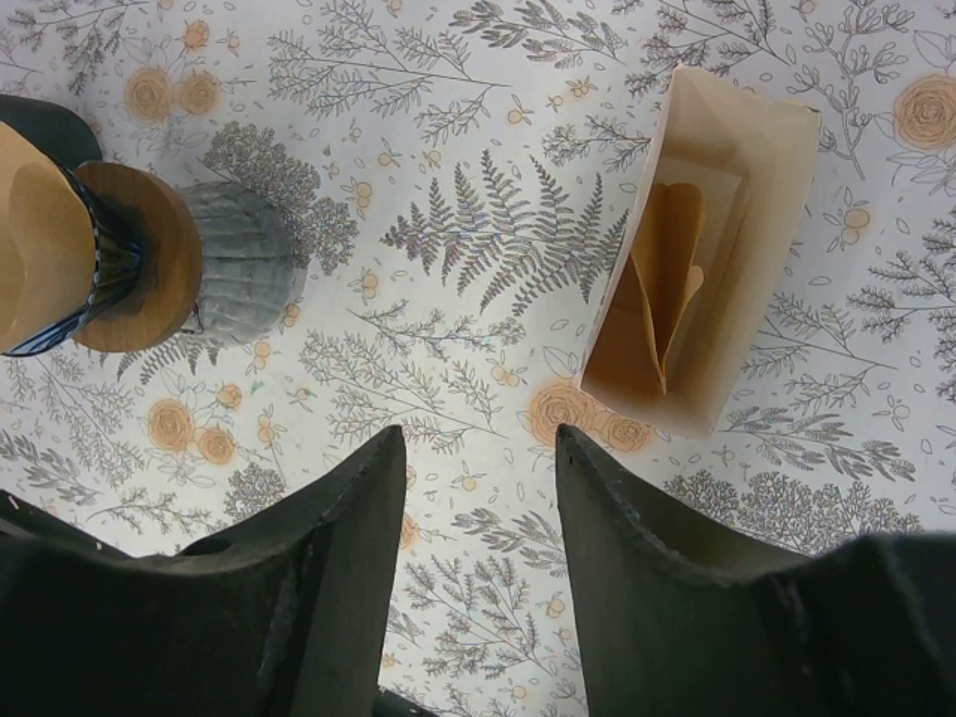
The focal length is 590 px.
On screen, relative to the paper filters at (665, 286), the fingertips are lower.
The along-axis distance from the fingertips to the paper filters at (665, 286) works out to 13.4 cm.
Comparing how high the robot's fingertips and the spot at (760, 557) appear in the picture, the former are higher.
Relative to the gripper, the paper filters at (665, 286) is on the right.
